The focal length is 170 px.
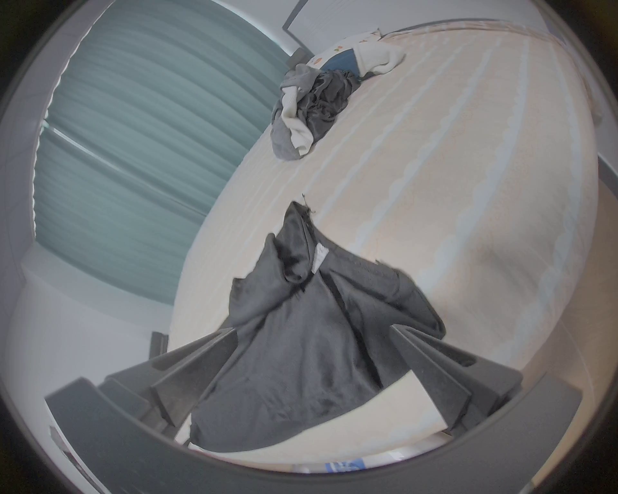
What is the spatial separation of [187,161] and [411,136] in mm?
1717

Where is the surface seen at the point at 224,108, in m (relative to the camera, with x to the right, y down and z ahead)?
(-0.711, -1.177, 1.058)

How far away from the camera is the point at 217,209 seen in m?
0.931

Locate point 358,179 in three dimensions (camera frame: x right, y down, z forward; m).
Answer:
(0.062, -0.086, 0.198)

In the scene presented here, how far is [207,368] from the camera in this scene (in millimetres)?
59

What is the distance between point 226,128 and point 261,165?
1.100 metres

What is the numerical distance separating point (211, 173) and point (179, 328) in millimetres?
1329

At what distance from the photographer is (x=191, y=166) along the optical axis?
123.3 cm

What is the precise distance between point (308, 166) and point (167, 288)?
8.428 feet

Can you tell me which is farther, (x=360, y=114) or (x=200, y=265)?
(x=200, y=265)

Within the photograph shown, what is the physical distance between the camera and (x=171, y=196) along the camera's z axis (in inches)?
50.97

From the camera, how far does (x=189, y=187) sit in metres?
1.333

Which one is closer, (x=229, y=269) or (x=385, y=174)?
(x=385, y=174)

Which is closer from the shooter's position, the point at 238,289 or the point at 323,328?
the point at 323,328

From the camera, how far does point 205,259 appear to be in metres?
0.631

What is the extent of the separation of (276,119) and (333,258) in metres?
0.385

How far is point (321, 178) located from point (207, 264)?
1.768 feet

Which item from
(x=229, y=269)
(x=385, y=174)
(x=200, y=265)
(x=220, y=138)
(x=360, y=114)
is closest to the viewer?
(x=385, y=174)

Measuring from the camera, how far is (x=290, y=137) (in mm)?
320

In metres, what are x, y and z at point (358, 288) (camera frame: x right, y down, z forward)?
(0.043, 0.036, 0.139)

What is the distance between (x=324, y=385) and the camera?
113 millimetres

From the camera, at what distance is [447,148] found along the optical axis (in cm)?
12.3

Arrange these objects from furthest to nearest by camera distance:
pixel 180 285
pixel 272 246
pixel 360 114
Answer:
1. pixel 180 285
2. pixel 360 114
3. pixel 272 246
